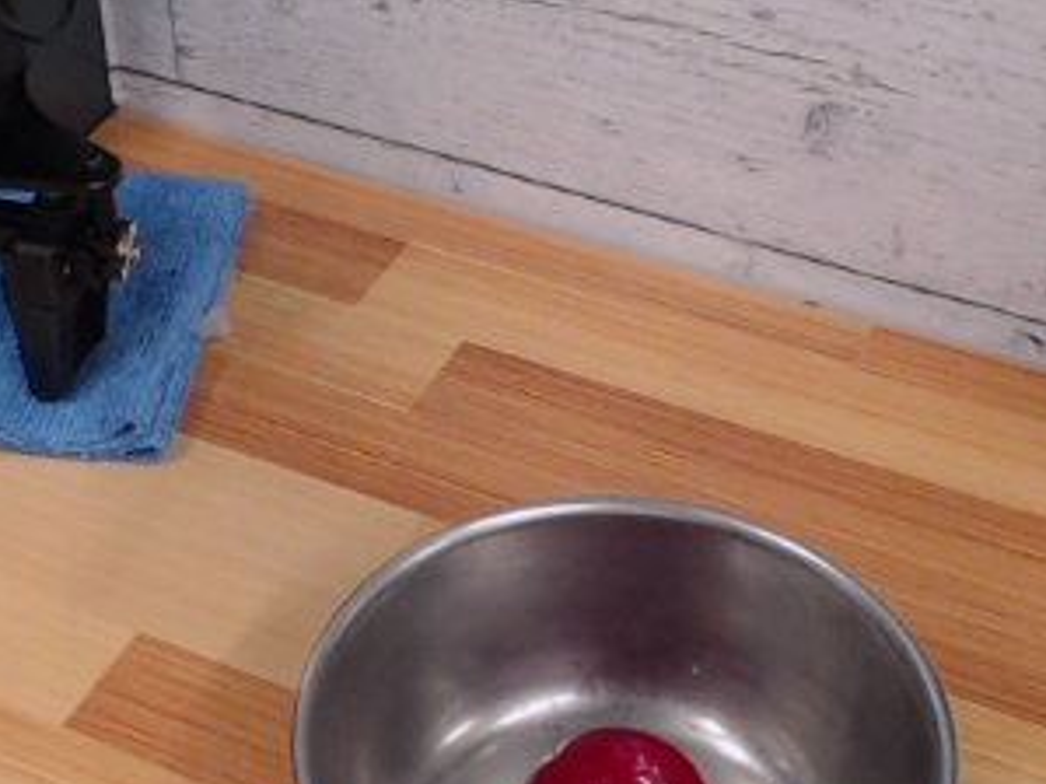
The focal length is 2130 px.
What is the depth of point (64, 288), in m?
0.490
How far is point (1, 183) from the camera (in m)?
0.478
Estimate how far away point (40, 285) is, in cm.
49.0
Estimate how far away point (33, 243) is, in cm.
48.4
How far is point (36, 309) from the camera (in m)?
0.496
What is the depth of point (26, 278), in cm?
49.0
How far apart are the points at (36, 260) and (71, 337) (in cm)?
2.5
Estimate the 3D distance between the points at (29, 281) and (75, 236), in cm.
1.5
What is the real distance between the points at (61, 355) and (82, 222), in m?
0.034
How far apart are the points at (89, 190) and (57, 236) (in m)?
0.016
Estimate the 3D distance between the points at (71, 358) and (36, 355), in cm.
0.8
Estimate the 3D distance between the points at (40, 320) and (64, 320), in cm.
0.6
